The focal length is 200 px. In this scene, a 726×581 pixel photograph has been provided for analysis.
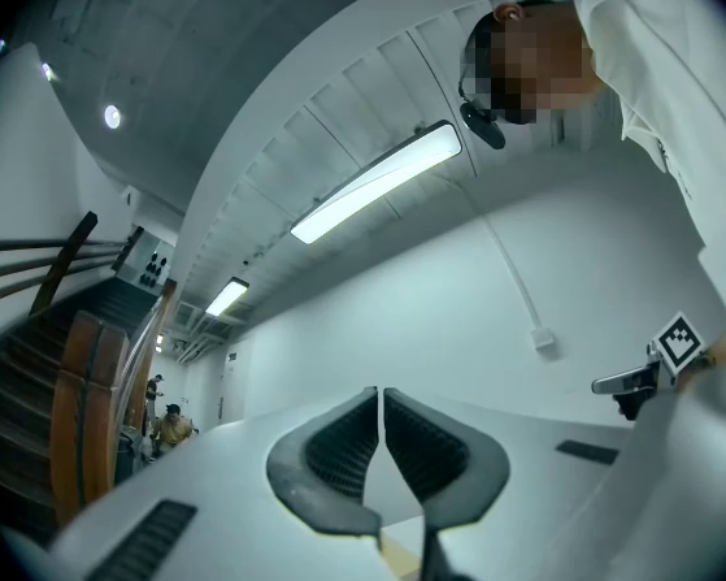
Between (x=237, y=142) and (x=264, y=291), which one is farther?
(x=264, y=291)

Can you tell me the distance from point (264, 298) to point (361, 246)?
1.92 m

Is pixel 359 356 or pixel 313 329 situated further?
pixel 313 329

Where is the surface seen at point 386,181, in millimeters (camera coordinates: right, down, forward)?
(127, -623, 1026)

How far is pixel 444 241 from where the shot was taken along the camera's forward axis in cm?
129.1

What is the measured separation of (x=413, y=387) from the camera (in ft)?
3.38

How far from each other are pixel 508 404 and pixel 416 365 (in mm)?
530

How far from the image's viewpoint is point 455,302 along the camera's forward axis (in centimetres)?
107.7

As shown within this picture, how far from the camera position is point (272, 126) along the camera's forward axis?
83.2 cm

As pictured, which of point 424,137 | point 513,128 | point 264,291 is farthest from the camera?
point 264,291

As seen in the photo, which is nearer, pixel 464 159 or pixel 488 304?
pixel 488 304

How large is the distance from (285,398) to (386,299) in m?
1.37

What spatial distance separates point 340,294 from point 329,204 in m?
0.84

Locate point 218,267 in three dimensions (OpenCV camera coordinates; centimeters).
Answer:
(-182.7, -28.8, 219.8)

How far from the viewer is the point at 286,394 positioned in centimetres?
171.5

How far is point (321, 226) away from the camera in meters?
1.31

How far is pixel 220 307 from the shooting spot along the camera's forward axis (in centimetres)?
236.1

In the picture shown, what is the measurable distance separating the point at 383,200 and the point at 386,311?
0.92 m

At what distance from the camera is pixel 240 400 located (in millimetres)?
2278

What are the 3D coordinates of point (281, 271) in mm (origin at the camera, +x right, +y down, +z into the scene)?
(-1007, -237, 2332)

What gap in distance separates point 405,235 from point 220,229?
1.80m

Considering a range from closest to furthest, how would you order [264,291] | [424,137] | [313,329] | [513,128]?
1. [424,137]
2. [513,128]
3. [313,329]
4. [264,291]

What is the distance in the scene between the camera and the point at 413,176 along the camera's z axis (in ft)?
3.25
